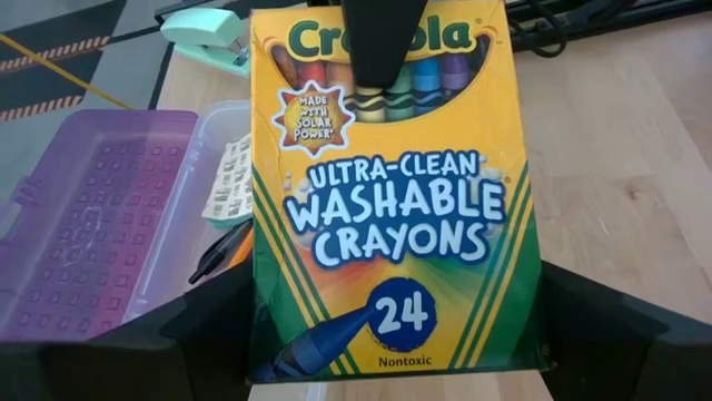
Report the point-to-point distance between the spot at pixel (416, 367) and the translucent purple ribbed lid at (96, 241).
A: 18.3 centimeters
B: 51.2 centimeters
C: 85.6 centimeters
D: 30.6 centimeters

D: 30.6 centimeters

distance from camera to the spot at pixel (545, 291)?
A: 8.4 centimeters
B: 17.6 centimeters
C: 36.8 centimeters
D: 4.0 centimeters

A: 8.4 centimeters

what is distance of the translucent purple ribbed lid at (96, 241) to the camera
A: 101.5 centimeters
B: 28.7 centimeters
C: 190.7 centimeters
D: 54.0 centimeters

B: 28.7 centimeters

